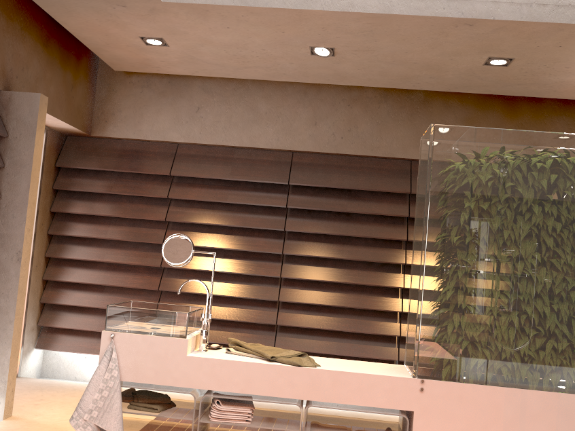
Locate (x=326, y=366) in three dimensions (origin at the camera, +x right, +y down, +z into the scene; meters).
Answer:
(0.19, 0.73, 2.92)

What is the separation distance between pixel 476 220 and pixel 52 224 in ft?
11.9

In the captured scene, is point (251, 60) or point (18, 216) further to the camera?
point (251, 60)

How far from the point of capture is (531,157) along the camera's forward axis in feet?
9.25

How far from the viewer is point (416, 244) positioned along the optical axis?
301cm

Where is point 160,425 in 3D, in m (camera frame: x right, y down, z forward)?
(-0.66, 1.09, 3.12)

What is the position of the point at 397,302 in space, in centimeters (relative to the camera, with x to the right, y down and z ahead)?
(87, 69, 477)

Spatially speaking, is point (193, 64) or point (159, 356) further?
point (193, 64)

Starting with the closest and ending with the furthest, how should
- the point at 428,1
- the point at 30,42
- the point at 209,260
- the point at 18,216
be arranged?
the point at 428,1 → the point at 18,216 → the point at 30,42 → the point at 209,260

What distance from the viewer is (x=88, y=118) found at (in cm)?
506

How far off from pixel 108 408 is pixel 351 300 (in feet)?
7.86

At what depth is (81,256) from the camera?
4.99 metres

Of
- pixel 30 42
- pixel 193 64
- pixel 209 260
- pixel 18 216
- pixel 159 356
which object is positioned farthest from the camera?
pixel 209 260

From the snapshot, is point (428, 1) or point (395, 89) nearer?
point (428, 1)

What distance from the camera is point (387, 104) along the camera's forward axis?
4940mm

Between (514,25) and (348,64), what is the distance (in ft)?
4.05

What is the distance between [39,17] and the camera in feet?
13.6

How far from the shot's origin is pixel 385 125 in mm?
4928

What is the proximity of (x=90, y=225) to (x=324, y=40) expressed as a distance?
254 centimetres

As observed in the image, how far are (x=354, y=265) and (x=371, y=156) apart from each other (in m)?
0.90

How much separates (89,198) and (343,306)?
7.55ft

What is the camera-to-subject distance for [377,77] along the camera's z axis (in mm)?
4452

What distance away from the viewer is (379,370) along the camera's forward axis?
2.91 m
